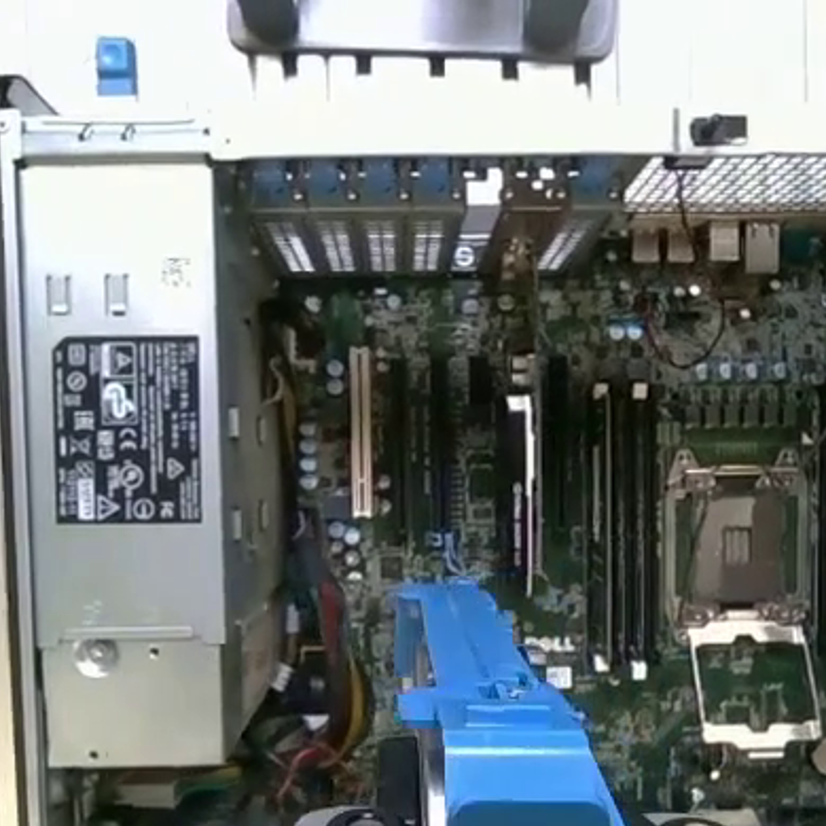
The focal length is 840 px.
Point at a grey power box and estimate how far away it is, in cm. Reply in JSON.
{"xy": [145, 443], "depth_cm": 29.0}
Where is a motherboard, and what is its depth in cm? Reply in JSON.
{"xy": [649, 450], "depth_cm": 43.7}
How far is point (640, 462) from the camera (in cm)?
44.0
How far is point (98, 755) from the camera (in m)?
0.298
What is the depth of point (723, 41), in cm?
44.8
